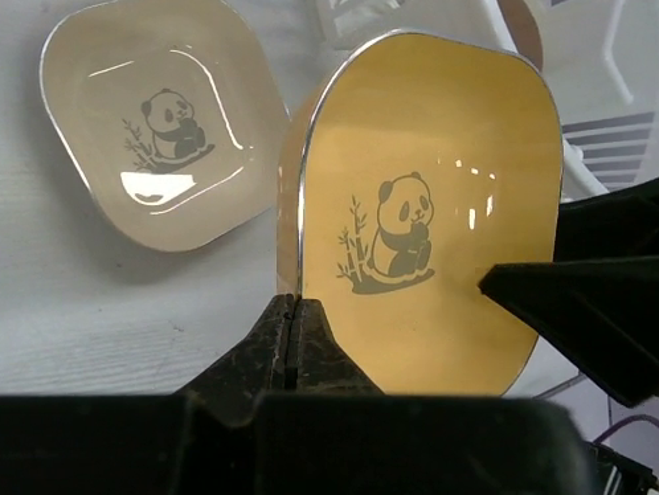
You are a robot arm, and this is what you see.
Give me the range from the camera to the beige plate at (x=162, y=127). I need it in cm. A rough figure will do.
33
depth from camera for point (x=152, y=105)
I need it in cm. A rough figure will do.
32
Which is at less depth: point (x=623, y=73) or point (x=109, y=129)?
point (x=109, y=129)
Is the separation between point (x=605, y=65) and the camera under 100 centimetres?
yes
